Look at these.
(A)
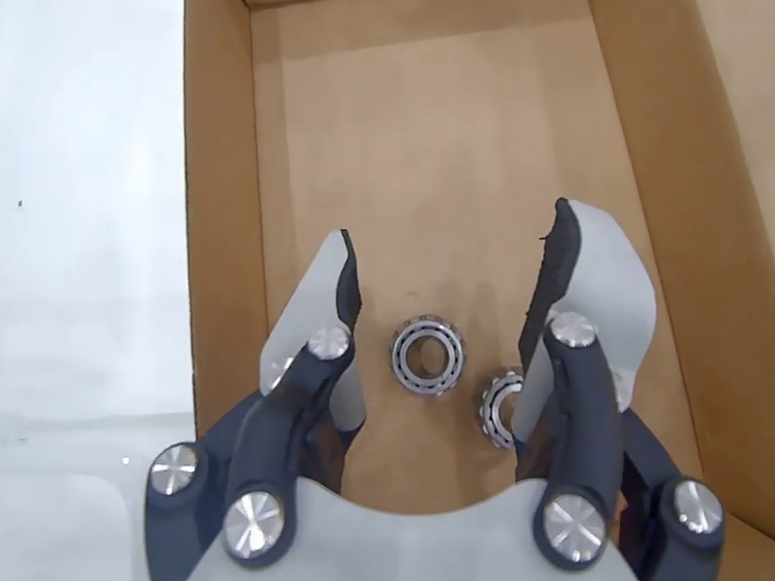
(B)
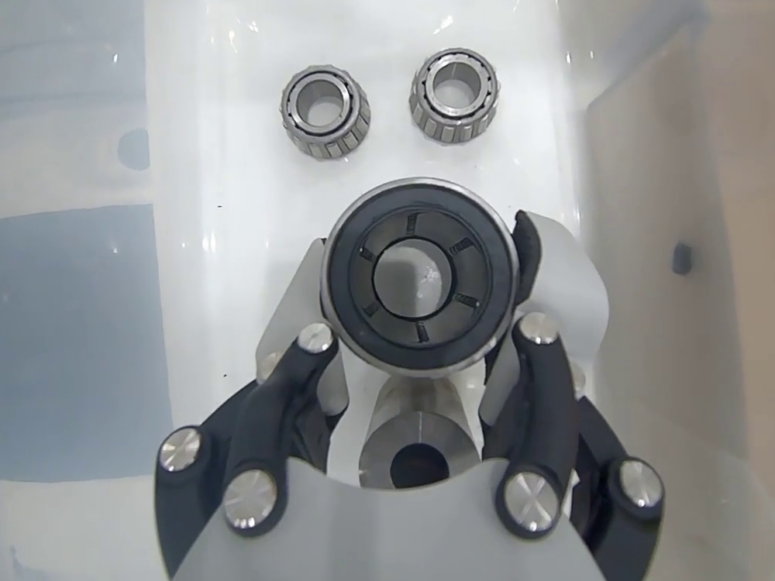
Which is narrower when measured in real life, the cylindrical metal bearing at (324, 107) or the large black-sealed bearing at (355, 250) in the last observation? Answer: cylindrical metal bearing
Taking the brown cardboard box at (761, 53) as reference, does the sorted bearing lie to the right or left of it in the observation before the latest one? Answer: left
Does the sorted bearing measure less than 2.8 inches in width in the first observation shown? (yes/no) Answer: yes
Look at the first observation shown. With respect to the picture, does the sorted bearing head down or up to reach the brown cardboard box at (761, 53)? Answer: up
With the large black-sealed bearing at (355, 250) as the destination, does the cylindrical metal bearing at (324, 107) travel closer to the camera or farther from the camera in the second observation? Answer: closer
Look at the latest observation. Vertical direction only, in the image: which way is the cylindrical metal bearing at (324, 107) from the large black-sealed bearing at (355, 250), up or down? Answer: up
